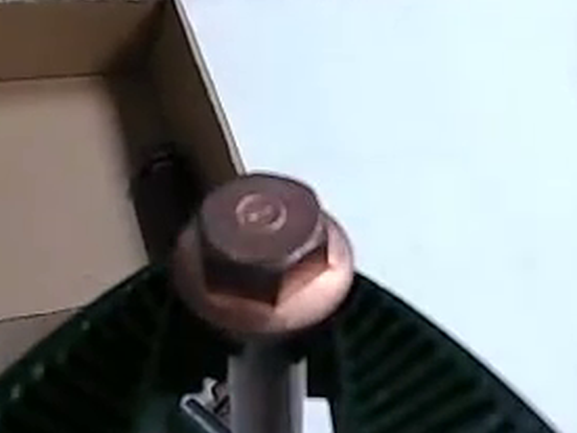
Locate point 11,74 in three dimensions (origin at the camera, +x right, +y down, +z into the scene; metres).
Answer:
(-0.125, -0.064, 0.424)

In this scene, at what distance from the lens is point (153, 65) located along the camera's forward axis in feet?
1.45

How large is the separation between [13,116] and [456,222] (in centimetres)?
20.7

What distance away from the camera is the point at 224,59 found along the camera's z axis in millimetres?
472

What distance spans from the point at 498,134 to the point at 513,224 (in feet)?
0.19

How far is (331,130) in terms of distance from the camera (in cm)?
46.0

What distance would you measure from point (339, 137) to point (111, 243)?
5.06 inches

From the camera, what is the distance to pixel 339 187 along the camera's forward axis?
1.442ft

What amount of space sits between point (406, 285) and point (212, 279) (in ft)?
0.99

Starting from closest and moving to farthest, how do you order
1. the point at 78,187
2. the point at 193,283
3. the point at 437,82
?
the point at 193,283 → the point at 78,187 → the point at 437,82

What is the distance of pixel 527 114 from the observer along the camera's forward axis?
0.50 meters

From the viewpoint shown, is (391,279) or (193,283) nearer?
(193,283)

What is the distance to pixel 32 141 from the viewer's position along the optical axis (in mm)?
411

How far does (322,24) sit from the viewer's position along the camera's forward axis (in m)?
0.51

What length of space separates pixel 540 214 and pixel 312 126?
0.12 meters

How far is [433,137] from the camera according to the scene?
0.47 m

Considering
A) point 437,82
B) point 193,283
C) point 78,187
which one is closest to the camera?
point 193,283

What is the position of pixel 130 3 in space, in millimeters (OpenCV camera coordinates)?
(-70, -94, 412)

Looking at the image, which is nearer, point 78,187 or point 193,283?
point 193,283

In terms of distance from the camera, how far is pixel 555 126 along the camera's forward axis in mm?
498

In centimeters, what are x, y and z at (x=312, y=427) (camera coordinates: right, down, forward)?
(0.9, 7.9, 36.5)

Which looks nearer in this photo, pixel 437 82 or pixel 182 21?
pixel 182 21
